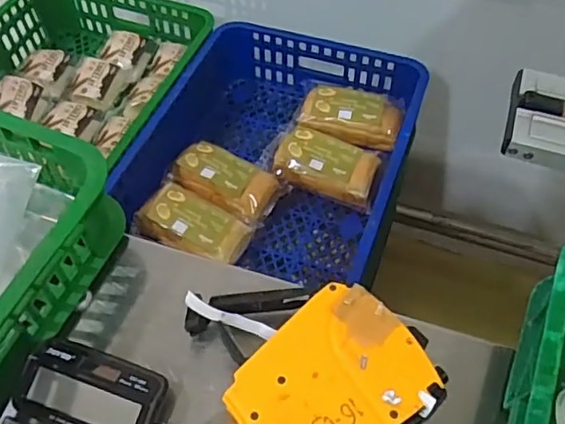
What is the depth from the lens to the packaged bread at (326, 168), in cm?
102.0
